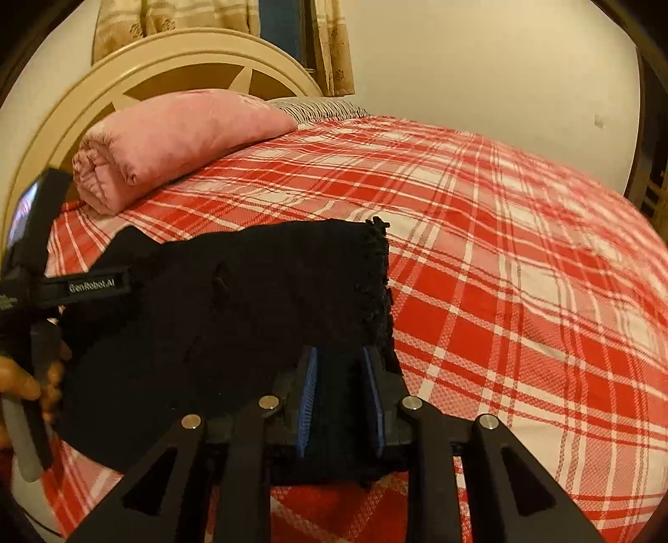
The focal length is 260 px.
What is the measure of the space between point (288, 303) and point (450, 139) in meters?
0.84

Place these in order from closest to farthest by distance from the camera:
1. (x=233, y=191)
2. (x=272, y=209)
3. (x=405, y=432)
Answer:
(x=405, y=432)
(x=272, y=209)
(x=233, y=191)

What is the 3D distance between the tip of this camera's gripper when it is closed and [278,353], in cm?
3.1

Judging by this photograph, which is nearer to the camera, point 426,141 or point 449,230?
point 449,230

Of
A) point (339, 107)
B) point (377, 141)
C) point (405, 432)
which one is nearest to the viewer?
point (405, 432)

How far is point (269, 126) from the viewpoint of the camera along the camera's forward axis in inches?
23.06

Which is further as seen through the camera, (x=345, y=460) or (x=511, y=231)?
(x=511, y=231)

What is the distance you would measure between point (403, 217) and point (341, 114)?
3.048ft

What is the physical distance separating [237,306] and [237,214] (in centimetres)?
18.6

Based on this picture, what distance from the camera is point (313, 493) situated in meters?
0.09

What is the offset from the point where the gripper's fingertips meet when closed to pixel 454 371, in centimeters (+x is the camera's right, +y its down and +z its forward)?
(7.1, 1.5, 0.7)

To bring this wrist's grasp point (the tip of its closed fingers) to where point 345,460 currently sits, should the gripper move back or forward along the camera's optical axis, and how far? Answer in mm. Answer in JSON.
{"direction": "back", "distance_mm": 51}

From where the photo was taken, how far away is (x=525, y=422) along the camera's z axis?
10.6 cm

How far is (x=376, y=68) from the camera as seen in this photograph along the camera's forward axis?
1.23 metres

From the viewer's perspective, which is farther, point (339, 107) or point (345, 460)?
point (339, 107)

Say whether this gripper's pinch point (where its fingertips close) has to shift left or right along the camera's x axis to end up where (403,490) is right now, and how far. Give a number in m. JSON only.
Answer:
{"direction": "right", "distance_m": 0.031}

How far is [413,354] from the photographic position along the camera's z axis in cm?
14.6

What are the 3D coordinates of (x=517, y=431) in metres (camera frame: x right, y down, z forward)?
(0.106, 0.085, 0.103)

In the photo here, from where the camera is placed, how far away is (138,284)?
162 millimetres

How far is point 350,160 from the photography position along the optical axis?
0.43 meters

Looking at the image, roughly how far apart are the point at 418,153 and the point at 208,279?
0.51 m

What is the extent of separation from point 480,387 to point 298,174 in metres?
0.38

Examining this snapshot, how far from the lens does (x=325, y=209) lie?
11.26 inches

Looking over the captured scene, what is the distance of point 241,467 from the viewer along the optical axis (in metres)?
0.05

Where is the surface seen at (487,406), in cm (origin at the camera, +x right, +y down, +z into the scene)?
(8.8, 7.0, 11.8)

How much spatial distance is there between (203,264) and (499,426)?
0.20 m

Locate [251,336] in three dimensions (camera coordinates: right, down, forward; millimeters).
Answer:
(-47, 28, 133)
